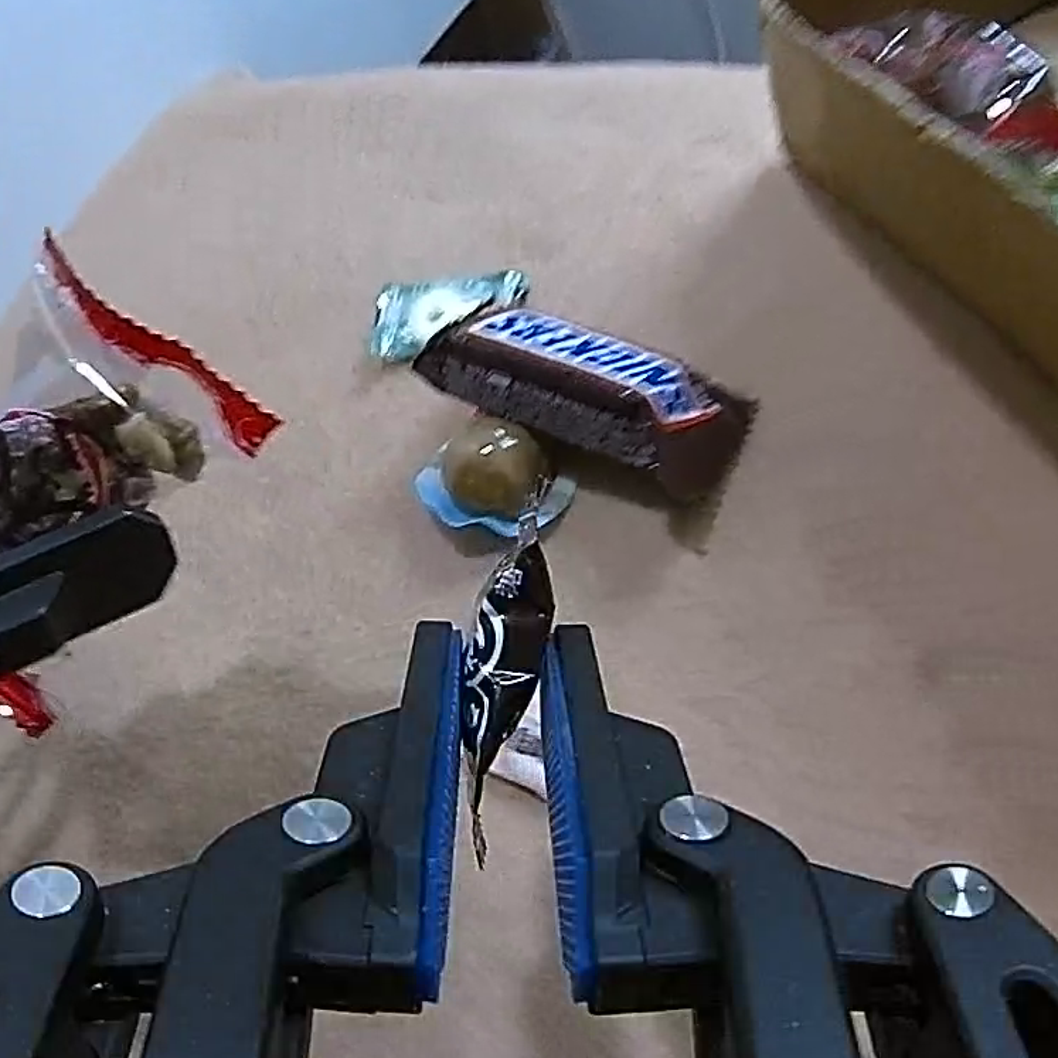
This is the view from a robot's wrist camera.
How broad is the round brown candy? Round it.
About 1 inch.

